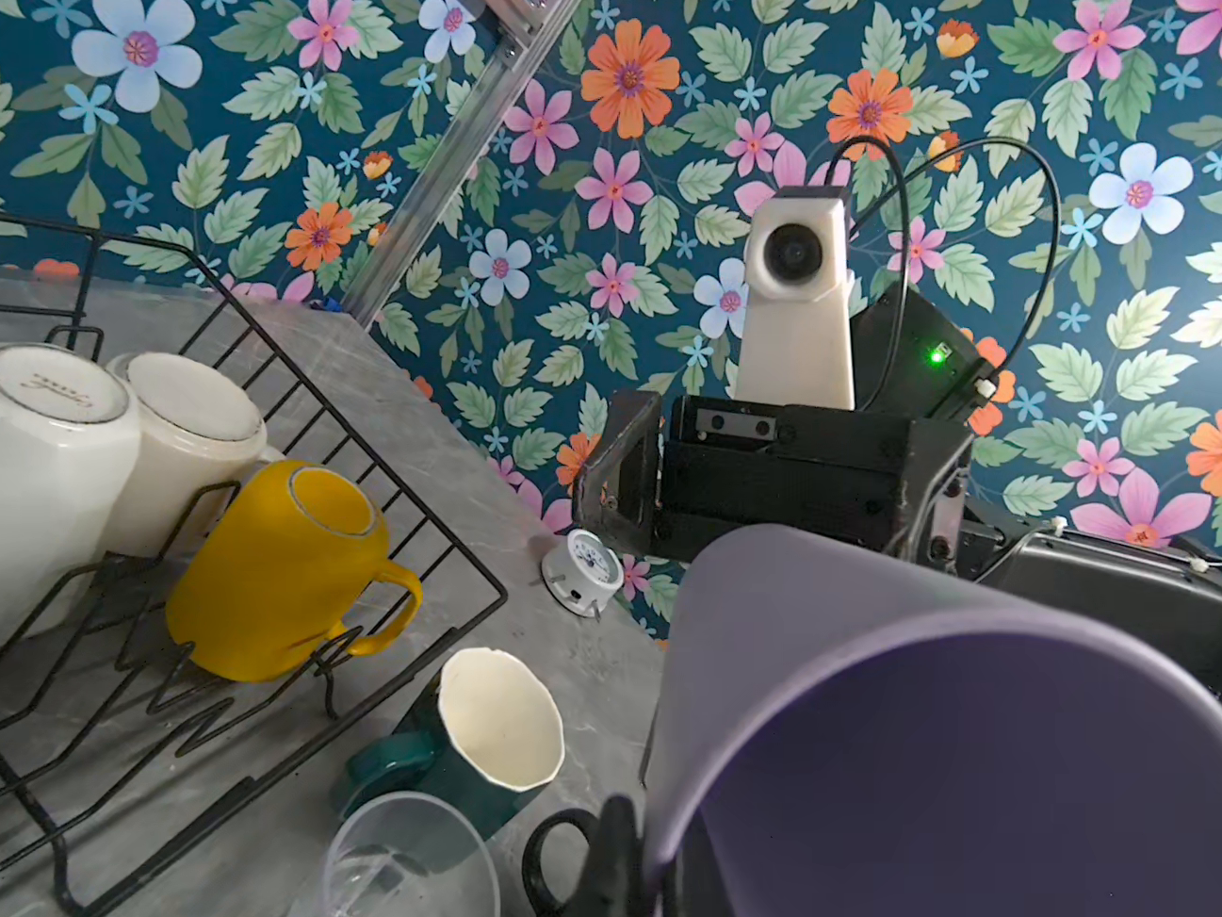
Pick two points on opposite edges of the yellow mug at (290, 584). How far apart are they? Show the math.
Real size: about 11.9 cm
Edge pixels: (213, 530), (383, 650)
Apparent size = sqrt((383 - 213)^2 + (650 - 530)^2) = 208 px
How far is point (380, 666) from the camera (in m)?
0.46
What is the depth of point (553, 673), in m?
0.59
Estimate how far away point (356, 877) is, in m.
0.31
